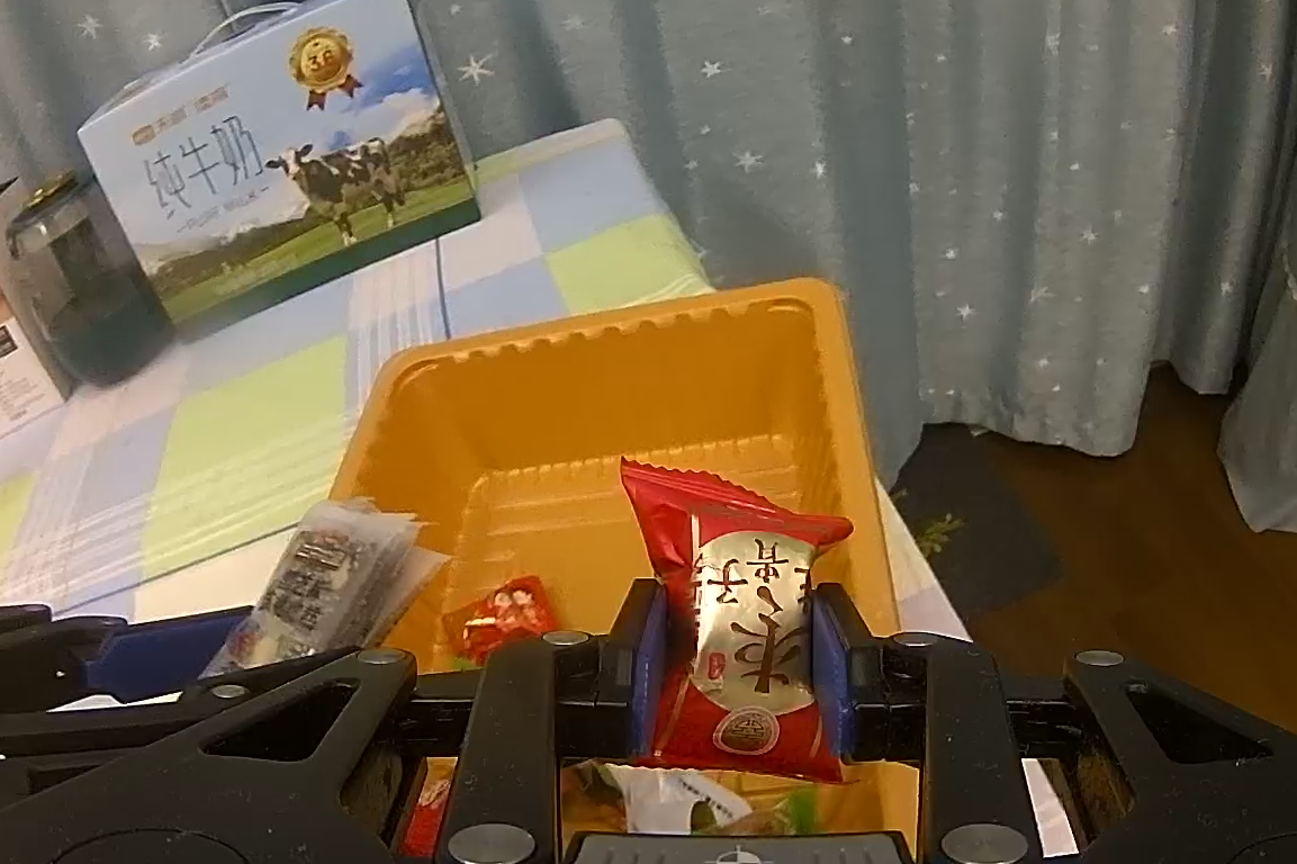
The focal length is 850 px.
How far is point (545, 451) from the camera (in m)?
0.395
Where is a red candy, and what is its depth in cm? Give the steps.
Position in the image: (729, 555)
Edges: (725, 768), (737, 487)
Size in the image = √((737 − 725)² + (768 − 487)²) = 281 px
Physical size ≈ 4.8 cm
Distance = focal length × physical size / size in the image = 850 × 4.8 / 281 = 14.5 cm
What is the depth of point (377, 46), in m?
0.513
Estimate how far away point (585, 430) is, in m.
0.390
